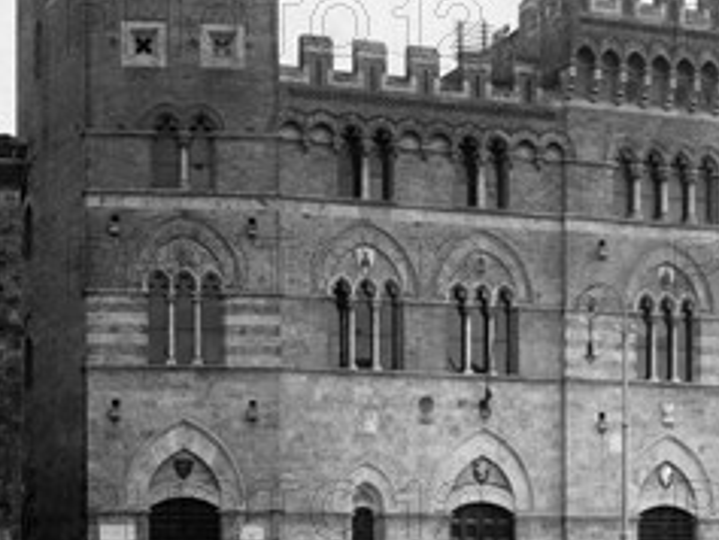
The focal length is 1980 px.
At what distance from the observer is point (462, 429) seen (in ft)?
128

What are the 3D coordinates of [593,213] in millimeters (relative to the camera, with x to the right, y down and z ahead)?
(4818, -1154, 40884)

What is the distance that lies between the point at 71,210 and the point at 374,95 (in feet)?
21.1

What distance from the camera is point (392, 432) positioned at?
3843 cm

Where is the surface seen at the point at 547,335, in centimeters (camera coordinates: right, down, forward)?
(381, 132, 4003)

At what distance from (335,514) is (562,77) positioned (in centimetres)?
1045

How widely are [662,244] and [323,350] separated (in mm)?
8023

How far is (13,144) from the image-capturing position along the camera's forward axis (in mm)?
31403

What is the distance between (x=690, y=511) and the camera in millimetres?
41030

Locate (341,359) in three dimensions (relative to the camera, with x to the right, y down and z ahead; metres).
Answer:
(-0.35, 1.74, 38.43)

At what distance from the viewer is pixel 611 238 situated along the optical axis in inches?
1611

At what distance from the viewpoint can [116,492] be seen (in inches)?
1431

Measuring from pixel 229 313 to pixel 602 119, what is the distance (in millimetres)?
9361

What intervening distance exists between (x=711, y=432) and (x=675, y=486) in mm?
1438

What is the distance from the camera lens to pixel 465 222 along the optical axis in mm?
39693

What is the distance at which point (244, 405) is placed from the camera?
122ft

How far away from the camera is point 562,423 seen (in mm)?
39803

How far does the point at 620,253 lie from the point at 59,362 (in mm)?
11720
